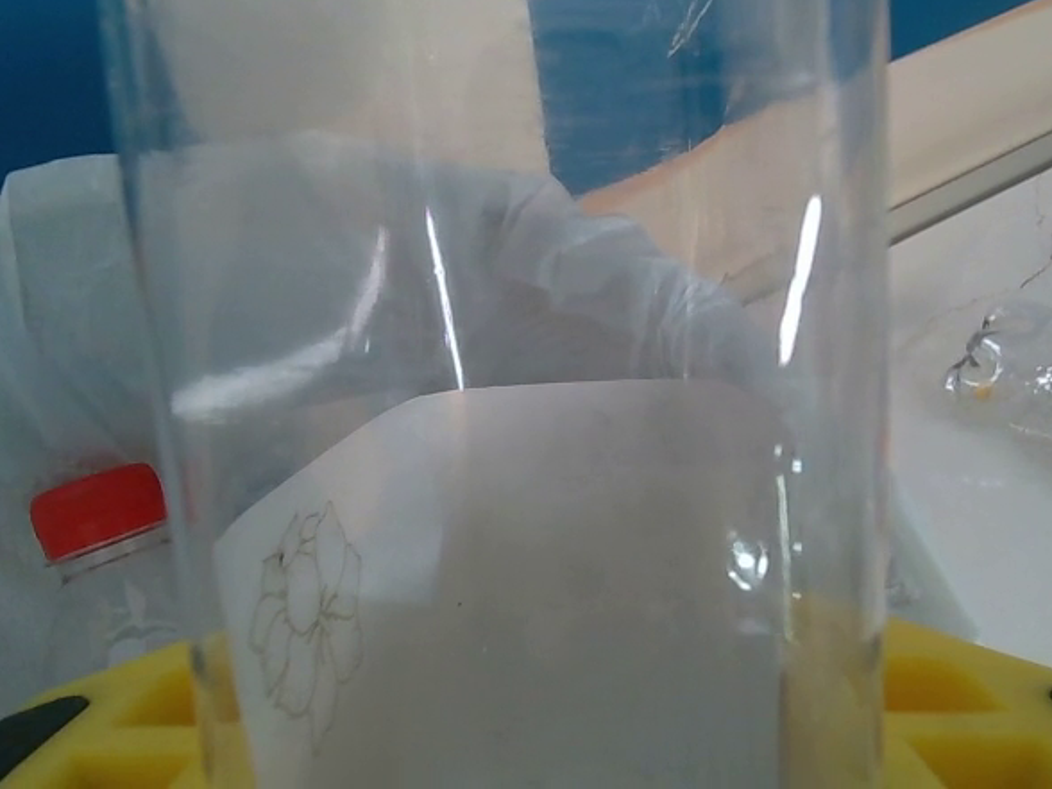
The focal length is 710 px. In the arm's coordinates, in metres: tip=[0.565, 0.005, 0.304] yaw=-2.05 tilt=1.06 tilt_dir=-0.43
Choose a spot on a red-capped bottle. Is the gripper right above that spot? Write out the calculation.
Red-capped bottle: at (97, 514)
Spot straight below the gripper: (626, 781)
Gap right in the picture ≈ -0.137 m
Gap up in the picture ≈ 0.049 m
Picture right, in the arm's axes = (cos(yaw), sin(yaw)) = (cos(-2.05), sin(-2.05)) = (-0.461, -0.887)
Picture up, in the arm's axes = (-sin(yaw), cos(yaw)) = (0.887, -0.461)
Move = gap right × picture right + gap up × picture up = -0.137 × (-0.461, -0.887) + 0.049 × (0.887, -0.461) = (0.107, 0.099) m
New position = tip + move = (0.565, 0.005) + (0.107, 0.099) = (0.672, 0.104) m
Length of the move = √(0.107² + 0.099²) = 0.146 m
Lined up (within 0.02 m)? 0.146 ≥ 0.02, so no
